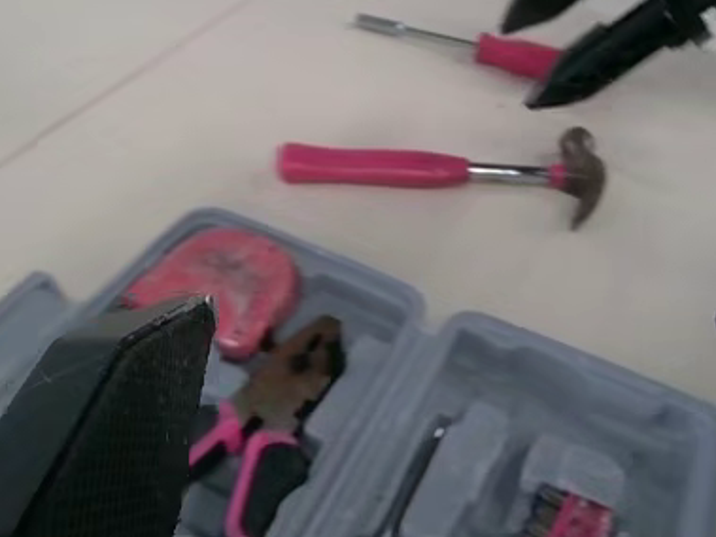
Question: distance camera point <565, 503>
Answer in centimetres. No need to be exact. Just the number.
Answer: 25

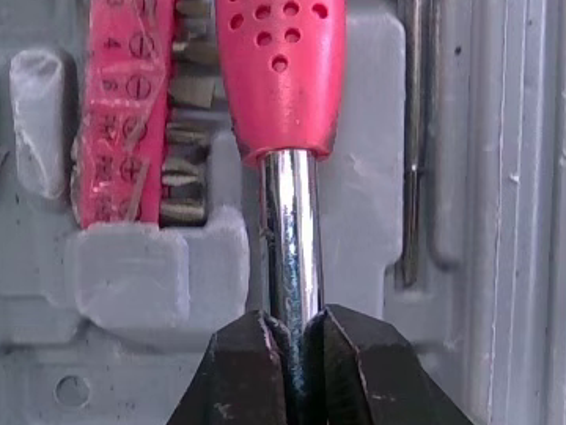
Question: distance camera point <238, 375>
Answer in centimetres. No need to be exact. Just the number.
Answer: 7

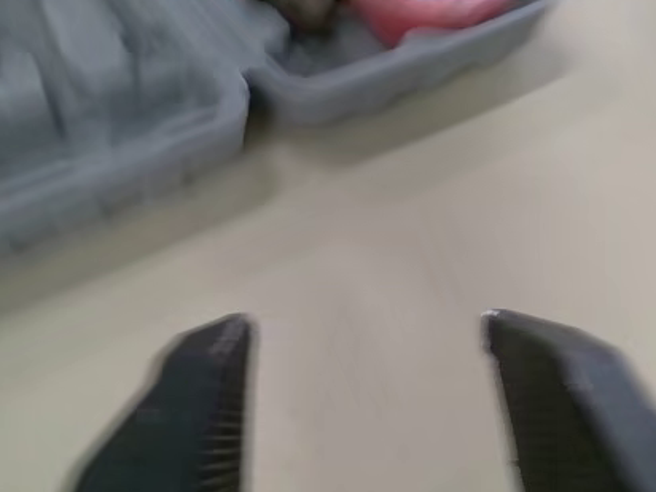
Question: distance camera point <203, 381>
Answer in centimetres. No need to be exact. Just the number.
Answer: 7

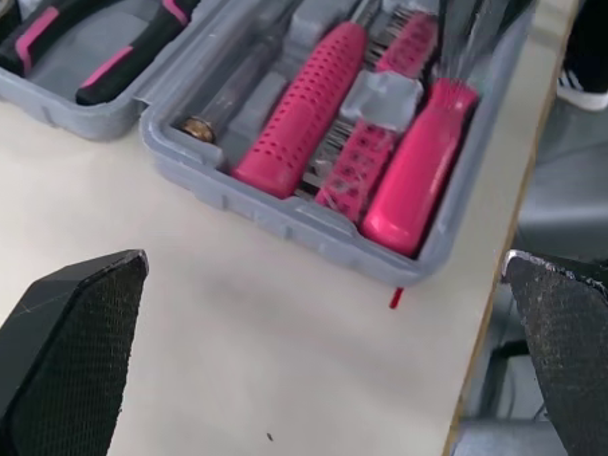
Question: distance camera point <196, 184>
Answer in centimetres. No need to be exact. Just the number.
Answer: 19

